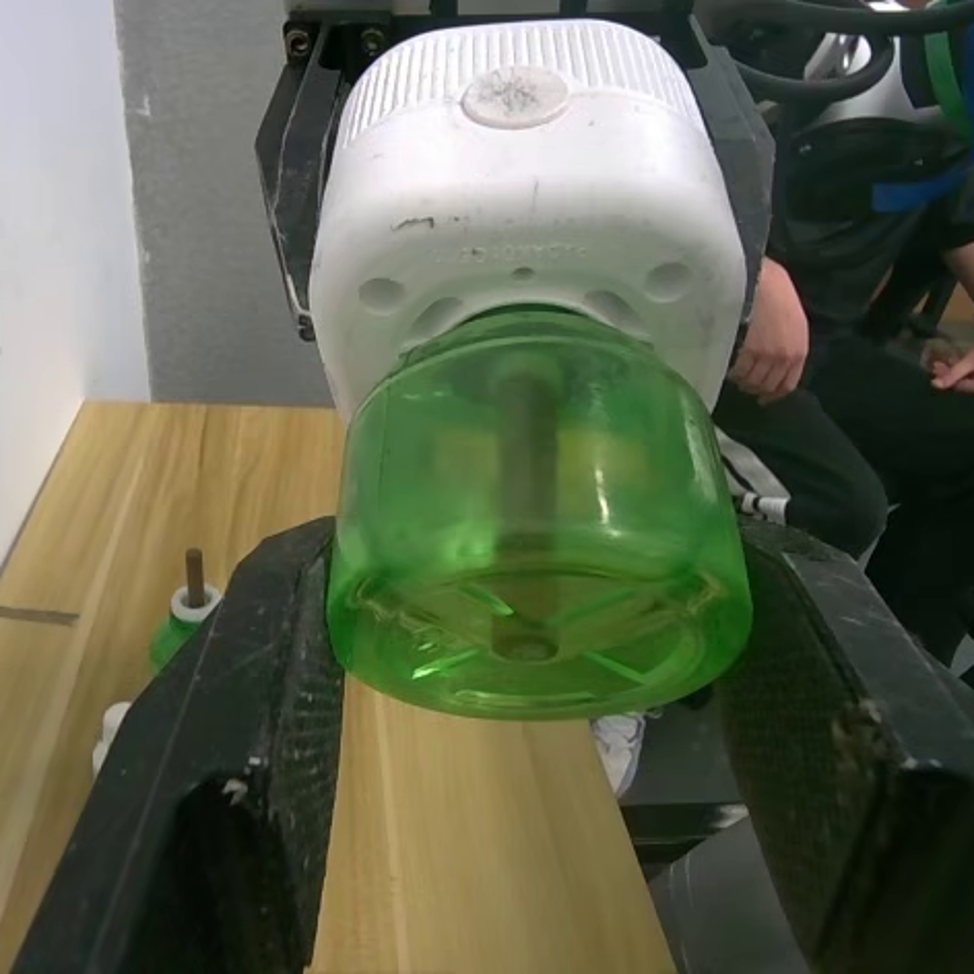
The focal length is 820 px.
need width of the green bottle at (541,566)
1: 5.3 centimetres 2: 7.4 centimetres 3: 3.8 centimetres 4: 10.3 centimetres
3: 3.8 centimetres
